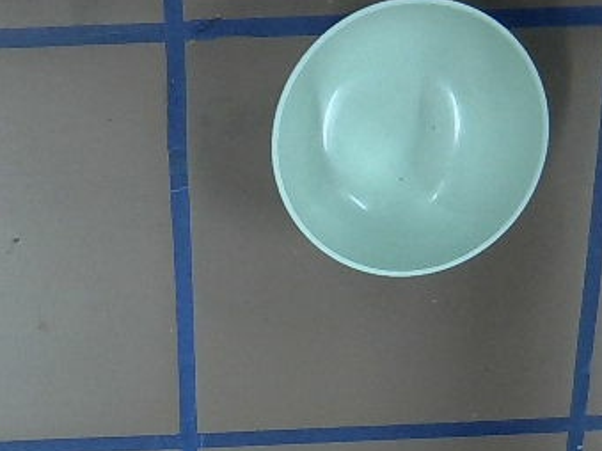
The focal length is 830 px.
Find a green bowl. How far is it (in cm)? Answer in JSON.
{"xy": [412, 123], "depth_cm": 45.1}
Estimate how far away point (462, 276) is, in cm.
48.0
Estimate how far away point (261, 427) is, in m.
0.503
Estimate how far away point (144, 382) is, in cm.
49.3
